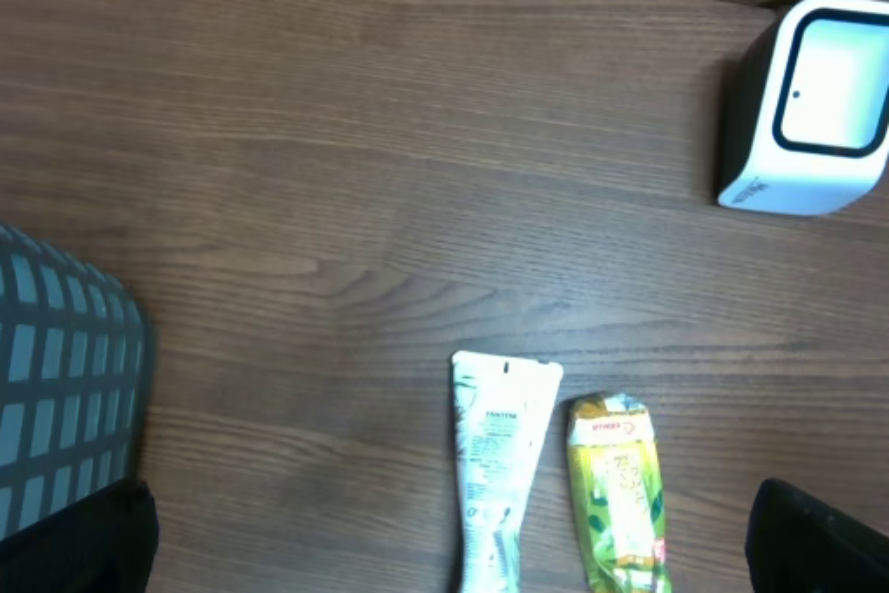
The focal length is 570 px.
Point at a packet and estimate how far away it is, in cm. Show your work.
Position in the image: (612, 454)
Edges: (575, 511), (662, 502)
Apparent size = √((662 − 575)² + (511 − 502)²) = 87 px
Physical size ≈ 5.5 cm
Depth = focal length × physical size ÷ apparent size = 570 × 5.5 ÷ 87 = 36.0 cm
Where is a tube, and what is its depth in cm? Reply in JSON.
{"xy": [504, 386], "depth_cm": 38.8}
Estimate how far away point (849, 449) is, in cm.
40.8
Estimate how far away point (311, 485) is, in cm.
40.5
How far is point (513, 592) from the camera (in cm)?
36.3
